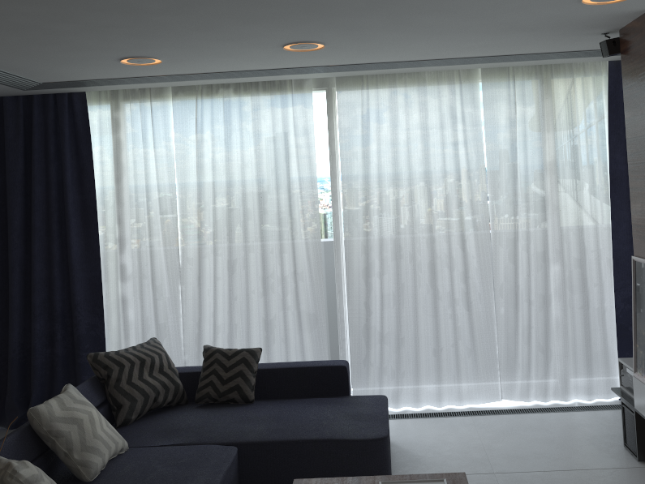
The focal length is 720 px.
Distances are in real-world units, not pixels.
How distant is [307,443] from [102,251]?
2492 millimetres

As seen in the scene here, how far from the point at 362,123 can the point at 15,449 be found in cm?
313

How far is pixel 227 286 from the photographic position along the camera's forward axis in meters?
5.64

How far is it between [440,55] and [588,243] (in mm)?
1907

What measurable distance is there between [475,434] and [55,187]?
3.60 m

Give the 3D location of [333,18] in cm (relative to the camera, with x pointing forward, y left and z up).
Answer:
(352, -5, 112)

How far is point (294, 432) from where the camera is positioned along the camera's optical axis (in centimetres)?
425

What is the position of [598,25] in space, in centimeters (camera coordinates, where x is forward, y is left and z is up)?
(395, -158, 124)

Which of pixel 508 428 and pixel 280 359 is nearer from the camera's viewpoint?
pixel 508 428

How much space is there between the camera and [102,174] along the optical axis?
5.66 meters

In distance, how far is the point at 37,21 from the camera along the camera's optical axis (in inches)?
132

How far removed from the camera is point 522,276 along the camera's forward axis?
5454mm

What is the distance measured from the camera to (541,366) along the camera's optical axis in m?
5.46

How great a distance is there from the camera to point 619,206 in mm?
5304

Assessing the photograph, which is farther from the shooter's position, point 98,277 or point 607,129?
point 98,277

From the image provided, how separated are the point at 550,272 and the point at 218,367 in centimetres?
252

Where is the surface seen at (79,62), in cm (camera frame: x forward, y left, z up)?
(438, 149, 110)

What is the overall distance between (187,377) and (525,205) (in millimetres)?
2744

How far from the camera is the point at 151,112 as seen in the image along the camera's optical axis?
557 cm

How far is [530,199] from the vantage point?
5.38 metres

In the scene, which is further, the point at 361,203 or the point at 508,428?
the point at 361,203
